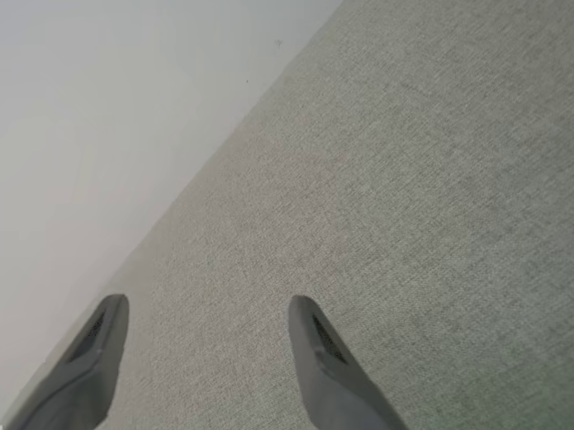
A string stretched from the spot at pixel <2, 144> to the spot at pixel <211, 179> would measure 40 centimeters.
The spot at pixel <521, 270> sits 15 centimeters from the camera.
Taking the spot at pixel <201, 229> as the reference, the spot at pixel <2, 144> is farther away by 22 centimeters.
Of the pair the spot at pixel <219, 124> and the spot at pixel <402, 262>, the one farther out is the spot at pixel <219, 124>.
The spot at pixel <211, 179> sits 37 centimeters from the camera.
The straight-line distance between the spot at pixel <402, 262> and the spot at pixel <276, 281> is 7 centimeters.
